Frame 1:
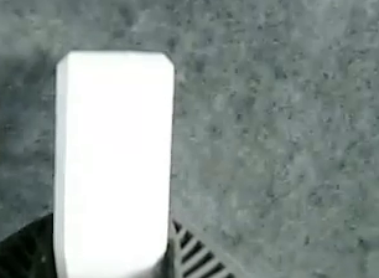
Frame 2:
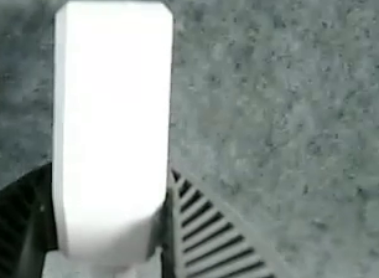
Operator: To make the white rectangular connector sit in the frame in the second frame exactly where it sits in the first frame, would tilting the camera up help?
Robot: yes
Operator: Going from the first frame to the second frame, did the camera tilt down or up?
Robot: down
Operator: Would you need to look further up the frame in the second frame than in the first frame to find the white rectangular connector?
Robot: yes
